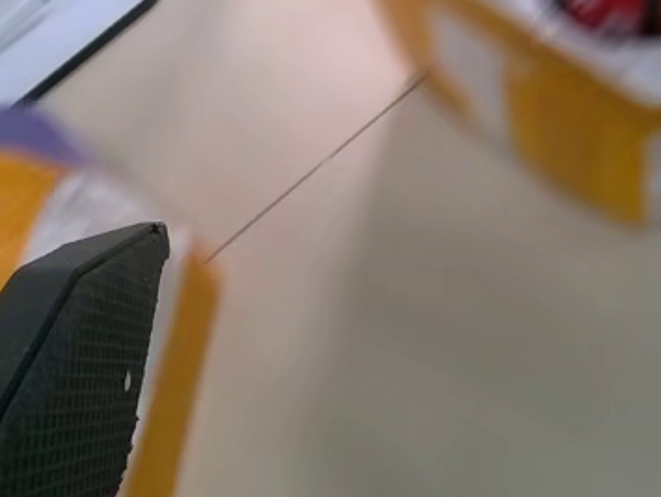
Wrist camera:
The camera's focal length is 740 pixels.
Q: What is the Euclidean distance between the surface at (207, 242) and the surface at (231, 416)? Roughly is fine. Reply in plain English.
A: Straight-line distance, the surface at (207, 242) to the surface at (231, 416): 8 centimeters.
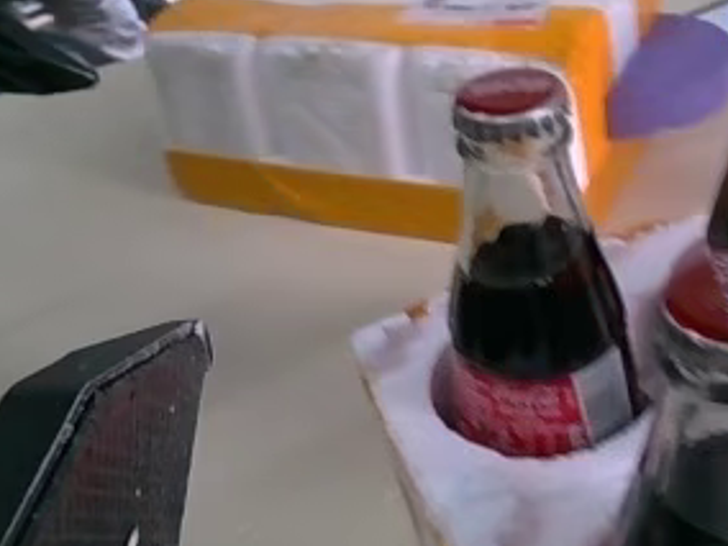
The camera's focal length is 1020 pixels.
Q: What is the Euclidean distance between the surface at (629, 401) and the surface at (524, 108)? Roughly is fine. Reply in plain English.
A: Straight-line distance, the surface at (629, 401) to the surface at (524, 108): 9 centimeters.
